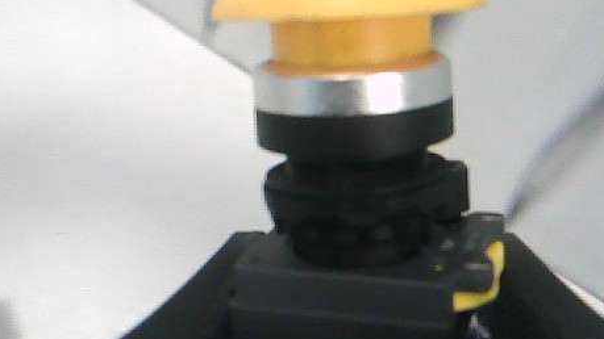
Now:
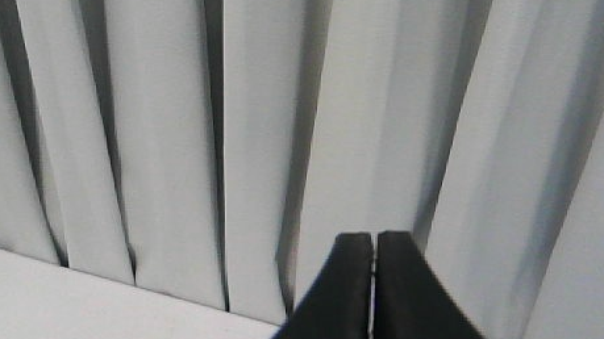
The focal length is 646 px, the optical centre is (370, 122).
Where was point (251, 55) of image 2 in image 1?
out of view
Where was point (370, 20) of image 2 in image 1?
out of view
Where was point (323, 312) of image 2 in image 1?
on the gripper
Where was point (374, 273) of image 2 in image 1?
on the gripper
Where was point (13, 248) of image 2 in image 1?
out of view
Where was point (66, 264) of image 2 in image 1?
out of view
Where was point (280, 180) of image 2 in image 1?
out of view
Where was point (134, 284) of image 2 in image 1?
[209, 46]
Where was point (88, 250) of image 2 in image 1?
out of view
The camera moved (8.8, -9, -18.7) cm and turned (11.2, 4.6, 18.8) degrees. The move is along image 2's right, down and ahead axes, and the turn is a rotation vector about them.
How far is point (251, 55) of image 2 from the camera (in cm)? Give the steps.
In image 1: out of view, so can't triangulate
Estimated depth ≈ 56.6 cm
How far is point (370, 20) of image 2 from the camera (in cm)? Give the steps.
In image 1: out of view, so can't triangulate
Estimated depth ≈ 52.1 cm
